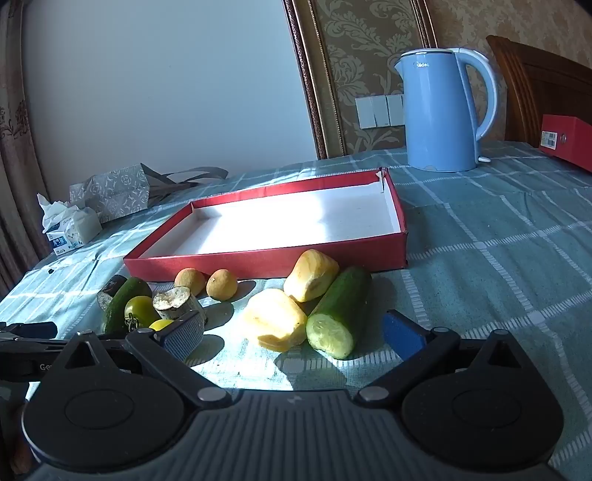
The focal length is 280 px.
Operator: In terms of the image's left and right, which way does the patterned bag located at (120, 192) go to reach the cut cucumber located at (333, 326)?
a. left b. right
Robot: b. right
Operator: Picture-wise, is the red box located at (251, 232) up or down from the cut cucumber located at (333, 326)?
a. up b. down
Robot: a. up
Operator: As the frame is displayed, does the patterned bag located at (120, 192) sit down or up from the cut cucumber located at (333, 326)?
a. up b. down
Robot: a. up
